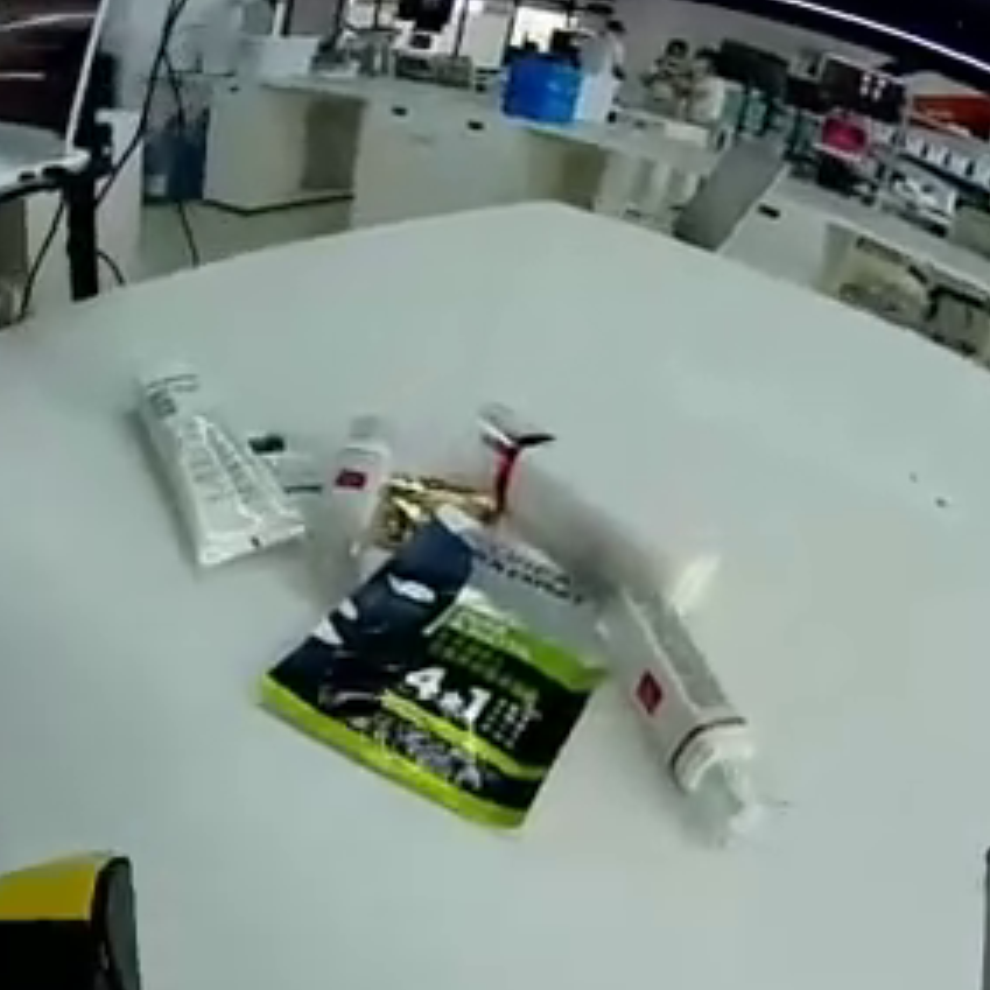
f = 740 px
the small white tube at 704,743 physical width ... 4 cm
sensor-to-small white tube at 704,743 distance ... 26 cm
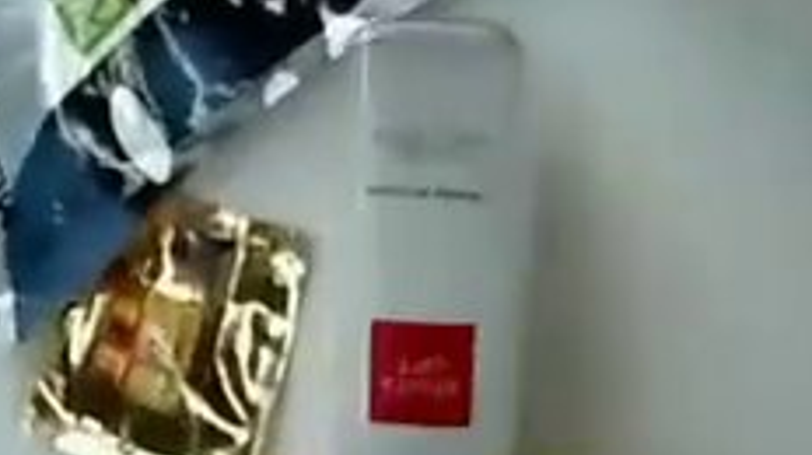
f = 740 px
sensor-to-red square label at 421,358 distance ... 10 cm
